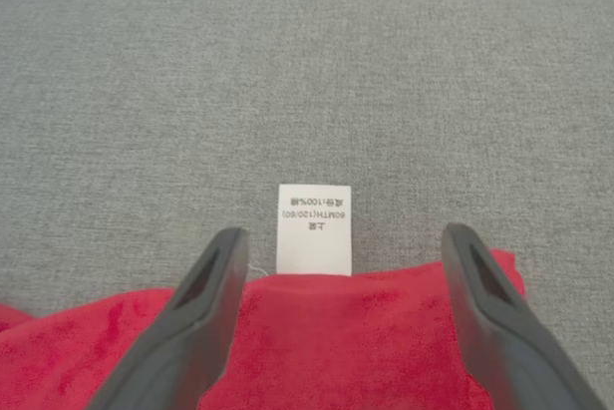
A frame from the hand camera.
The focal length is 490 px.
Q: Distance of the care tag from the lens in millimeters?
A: 175
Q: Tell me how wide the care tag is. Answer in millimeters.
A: 27
